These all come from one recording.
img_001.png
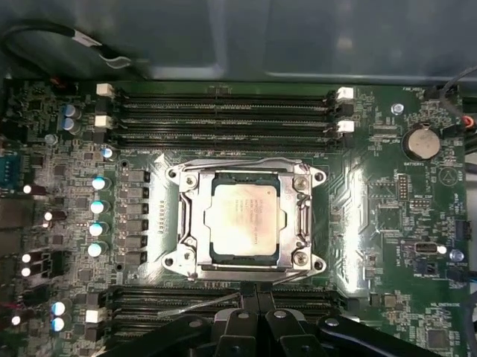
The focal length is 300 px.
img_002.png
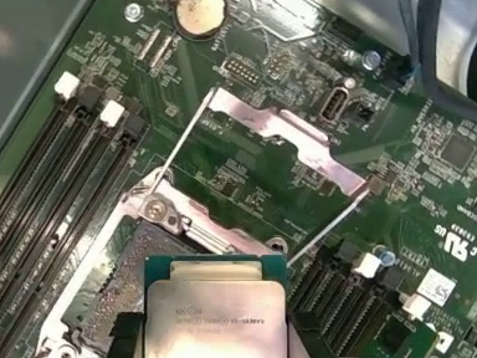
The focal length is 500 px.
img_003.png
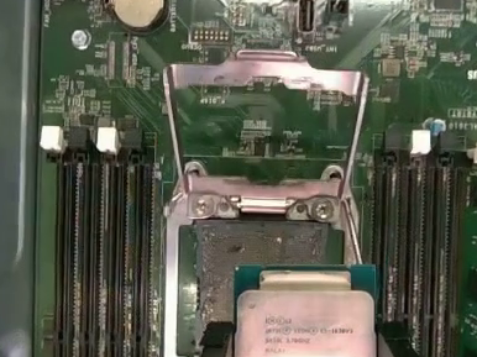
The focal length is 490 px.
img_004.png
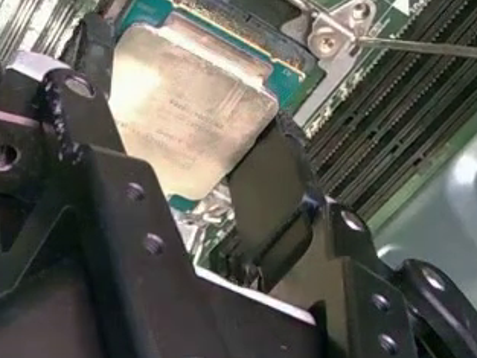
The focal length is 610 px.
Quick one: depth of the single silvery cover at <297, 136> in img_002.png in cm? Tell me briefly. Depth: 21 cm.
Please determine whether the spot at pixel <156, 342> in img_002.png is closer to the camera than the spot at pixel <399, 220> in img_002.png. Yes
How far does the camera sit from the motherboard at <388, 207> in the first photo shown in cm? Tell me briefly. Looks like 19 cm.
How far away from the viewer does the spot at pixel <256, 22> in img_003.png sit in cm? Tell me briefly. Maybe 19 cm.
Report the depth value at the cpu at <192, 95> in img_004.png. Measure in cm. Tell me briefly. Close to 14 cm.
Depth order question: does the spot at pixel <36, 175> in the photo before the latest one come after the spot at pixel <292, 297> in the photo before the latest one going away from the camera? Yes
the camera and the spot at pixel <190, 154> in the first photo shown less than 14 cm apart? No
